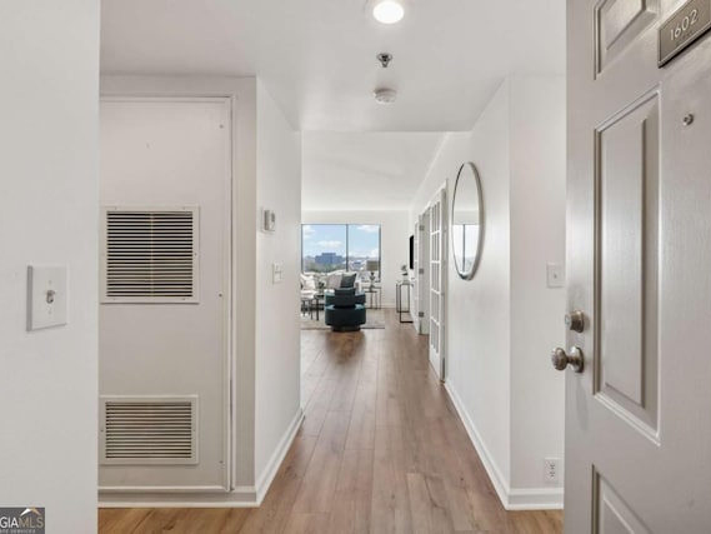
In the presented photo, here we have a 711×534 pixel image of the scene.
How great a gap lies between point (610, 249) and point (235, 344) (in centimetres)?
175

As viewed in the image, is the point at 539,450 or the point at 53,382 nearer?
the point at 53,382

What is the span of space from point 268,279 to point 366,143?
2.37 m

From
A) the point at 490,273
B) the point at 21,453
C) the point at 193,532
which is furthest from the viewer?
the point at 490,273

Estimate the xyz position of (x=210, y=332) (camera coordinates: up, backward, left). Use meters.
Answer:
(-0.34, -2.02, 0.75)

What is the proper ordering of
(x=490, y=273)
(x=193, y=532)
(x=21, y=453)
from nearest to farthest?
(x=21, y=453)
(x=193, y=532)
(x=490, y=273)

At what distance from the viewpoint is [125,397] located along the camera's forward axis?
2.02 meters

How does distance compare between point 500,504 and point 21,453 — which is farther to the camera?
point 500,504

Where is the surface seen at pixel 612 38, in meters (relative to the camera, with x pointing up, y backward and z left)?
(0.47, -0.77, -0.53)

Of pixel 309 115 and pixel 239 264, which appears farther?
pixel 309 115

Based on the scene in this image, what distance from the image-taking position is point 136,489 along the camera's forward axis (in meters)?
2.02

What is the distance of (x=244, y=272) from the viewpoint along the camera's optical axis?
2023mm

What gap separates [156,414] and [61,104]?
1.75 m

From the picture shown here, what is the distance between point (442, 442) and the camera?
262 centimetres

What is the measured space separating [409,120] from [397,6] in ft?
3.83

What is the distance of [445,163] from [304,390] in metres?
2.67

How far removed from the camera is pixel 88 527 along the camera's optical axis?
0.80m

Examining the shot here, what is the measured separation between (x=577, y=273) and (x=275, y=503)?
1.88 metres

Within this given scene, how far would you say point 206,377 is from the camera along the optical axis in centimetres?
202

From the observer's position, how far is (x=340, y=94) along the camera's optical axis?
7.22ft

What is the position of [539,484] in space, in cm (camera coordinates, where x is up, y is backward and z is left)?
(-111, -195, -94)

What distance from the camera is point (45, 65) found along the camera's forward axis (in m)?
0.69

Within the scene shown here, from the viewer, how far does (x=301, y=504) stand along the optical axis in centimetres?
198
